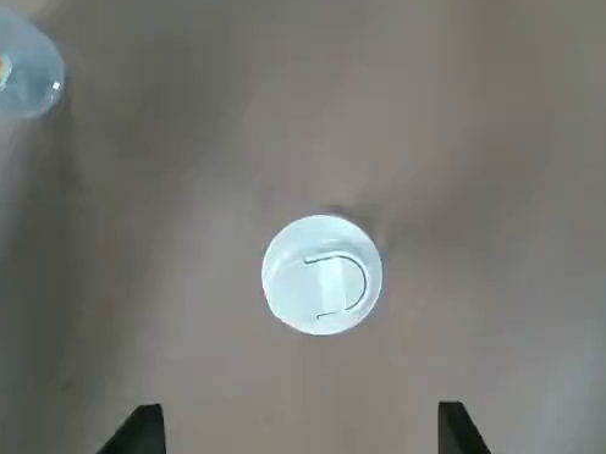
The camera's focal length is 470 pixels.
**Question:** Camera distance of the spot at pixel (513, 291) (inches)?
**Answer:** 17.6 inches

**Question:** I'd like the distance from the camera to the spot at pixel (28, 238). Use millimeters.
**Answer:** 477 millimeters

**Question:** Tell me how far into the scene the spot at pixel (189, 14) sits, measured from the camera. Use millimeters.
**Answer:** 455 millimeters

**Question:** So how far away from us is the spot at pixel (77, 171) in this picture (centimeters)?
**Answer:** 47.1 centimeters

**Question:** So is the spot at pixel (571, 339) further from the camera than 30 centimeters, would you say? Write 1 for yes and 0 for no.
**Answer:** 1

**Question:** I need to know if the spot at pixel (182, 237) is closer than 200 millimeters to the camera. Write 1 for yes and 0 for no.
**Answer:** 0

